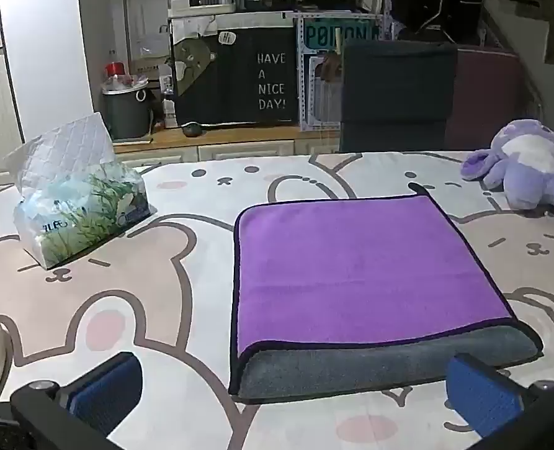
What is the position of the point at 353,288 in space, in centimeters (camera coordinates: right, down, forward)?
(8.2, 6.8, 49.3)

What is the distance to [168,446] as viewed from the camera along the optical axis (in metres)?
0.335

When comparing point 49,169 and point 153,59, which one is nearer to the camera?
point 49,169

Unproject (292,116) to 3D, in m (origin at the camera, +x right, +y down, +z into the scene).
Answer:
(0.077, -0.553, 2.320)

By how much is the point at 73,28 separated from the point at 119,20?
441 mm

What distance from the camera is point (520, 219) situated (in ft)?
2.013

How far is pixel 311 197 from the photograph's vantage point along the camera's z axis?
67.7 centimetres

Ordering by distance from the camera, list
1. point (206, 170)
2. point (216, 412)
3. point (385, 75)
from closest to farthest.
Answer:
point (216, 412) < point (206, 170) < point (385, 75)

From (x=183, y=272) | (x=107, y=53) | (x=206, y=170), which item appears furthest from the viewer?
(x=107, y=53)

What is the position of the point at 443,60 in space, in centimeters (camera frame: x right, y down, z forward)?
(51.7, -52.3, 133.0)

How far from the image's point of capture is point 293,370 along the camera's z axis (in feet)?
1.253

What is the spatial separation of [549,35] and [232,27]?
66.68 inches

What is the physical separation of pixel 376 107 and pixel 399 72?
12.9 centimetres

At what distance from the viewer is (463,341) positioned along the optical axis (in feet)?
1.321

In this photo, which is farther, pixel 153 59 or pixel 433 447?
pixel 153 59

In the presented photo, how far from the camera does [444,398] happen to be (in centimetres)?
36.5

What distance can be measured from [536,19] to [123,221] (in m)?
2.370

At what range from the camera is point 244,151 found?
2.305m

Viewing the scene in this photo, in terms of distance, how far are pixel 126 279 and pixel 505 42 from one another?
2292 mm

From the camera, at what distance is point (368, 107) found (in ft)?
4.508

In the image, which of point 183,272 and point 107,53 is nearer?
point 183,272

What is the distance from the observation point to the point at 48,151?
20.78 inches

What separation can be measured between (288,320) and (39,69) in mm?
2119
